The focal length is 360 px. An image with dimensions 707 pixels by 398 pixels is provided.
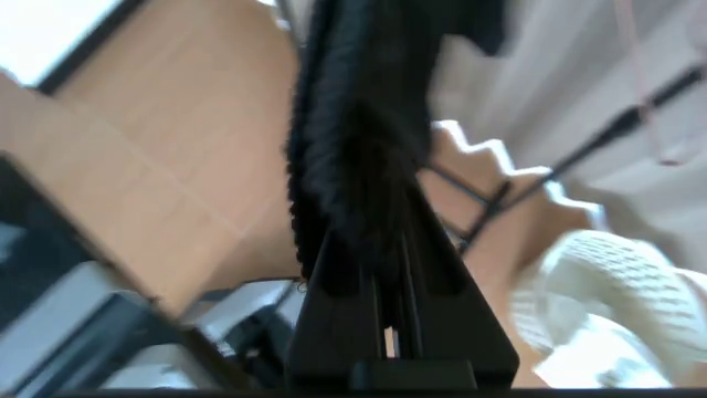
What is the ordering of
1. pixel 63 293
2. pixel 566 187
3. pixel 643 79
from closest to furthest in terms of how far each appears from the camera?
pixel 63 293 → pixel 643 79 → pixel 566 187

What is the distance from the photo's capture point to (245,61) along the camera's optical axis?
1.596 meters

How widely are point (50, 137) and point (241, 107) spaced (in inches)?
34.36

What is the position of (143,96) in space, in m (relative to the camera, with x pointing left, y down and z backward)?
(0.945, -0.468, -1.581)

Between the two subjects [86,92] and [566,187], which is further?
[86,92]

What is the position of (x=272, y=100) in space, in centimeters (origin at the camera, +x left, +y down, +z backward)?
(34.9, -43.4, -152.9)

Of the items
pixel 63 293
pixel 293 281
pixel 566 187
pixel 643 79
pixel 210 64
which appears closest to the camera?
pixel 63 293

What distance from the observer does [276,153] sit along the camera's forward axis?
1.447m

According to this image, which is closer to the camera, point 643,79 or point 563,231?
point 643,79

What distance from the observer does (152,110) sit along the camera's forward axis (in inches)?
61.30

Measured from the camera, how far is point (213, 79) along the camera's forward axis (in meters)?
1.581

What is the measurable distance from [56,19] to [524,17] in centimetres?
188.8

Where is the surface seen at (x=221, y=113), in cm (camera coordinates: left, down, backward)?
(56.8, -37.7, -152.7)

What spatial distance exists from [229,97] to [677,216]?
1651 mm

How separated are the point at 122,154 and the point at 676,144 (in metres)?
1.878

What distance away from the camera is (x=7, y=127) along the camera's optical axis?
1.571 m

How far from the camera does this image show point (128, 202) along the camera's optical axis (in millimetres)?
1443

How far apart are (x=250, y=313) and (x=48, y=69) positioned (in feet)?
5.256

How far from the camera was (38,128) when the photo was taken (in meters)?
1.570

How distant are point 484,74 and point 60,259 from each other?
102.7 centimetres

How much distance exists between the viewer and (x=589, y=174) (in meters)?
1.126

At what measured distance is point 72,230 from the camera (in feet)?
1.359
